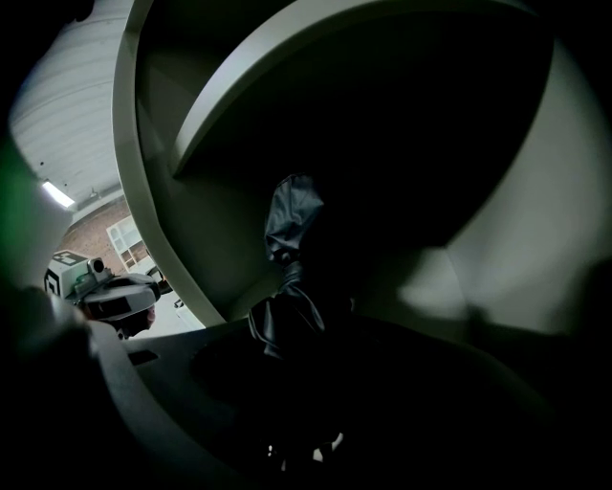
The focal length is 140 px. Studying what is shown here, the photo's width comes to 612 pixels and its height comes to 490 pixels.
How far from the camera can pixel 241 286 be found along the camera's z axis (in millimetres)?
213

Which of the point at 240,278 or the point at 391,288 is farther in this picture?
the point at 240,278

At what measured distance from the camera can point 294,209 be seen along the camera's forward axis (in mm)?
111

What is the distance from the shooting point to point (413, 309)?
0.121m

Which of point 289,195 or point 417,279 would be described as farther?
point 417,279

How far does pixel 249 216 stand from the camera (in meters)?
0.217

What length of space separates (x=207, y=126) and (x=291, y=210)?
0.286ft

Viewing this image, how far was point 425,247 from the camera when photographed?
7.80 inches

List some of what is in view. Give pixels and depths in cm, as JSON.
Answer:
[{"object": "umbrella", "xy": [292, 215], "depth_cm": 11.1}]

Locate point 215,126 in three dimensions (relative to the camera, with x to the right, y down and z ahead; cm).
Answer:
(-6.7, -8.6, 7.8)

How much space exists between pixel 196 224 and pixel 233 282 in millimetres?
100

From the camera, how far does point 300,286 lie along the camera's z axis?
0.100 meters

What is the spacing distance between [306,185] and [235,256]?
0.515ft

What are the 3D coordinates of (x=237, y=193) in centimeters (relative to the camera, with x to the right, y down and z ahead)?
(-10.2, -7.5, 19.7)

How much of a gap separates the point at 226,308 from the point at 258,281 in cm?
6.8

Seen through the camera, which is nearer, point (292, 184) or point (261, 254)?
point (292, 184)

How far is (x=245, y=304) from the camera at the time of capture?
0.190m

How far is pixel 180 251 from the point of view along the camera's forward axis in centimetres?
14.0
